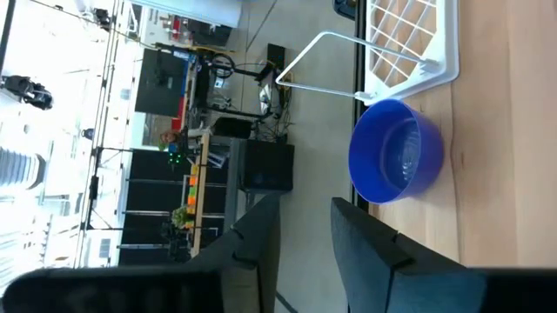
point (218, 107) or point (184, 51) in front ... point (184, 51)
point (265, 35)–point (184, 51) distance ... 1.50m
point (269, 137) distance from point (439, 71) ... 2.93m
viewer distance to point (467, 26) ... 0.28m
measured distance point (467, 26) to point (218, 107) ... 3.30m
